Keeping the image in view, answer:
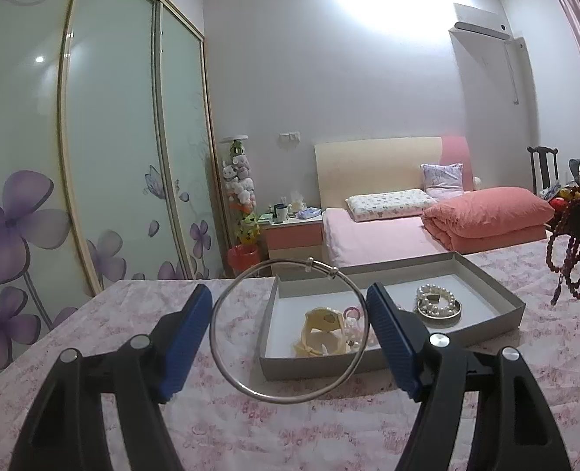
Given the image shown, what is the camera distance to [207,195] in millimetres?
2094

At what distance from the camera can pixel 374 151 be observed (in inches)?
83.32

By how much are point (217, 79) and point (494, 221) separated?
2.401m

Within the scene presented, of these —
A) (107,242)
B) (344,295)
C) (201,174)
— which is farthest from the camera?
(201,174)

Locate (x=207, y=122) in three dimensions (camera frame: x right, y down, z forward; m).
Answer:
(-0.730, -0.990, 2.131)

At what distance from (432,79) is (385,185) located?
46.06 inches

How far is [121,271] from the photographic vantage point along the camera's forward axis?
1031 mm

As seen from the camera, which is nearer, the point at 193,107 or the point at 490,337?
the point at 490,337

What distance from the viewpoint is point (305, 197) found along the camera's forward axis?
2.334m

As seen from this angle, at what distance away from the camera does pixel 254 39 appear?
196.8 cm

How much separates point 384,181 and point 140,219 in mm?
1880

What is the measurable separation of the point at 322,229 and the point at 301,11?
2058mm

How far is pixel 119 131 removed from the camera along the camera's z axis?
1034mm

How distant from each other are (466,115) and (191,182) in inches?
100.28

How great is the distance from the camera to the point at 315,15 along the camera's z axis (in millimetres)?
1858

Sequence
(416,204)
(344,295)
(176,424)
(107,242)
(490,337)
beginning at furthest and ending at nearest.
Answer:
(416,204) → (107,242) → (344,295) → (490,337) → (176,424)

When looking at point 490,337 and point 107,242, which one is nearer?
point 490,337

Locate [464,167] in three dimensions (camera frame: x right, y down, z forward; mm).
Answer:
(1616, -609, 2045)

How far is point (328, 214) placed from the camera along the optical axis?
83.65 inches

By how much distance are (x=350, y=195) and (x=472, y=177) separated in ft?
4.039

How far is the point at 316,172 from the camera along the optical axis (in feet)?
7.463

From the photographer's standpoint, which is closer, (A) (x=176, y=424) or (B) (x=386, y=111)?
(A) (x=176, y=424)

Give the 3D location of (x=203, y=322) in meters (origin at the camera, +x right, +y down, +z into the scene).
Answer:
(-0.036, 0.036, 0.102)
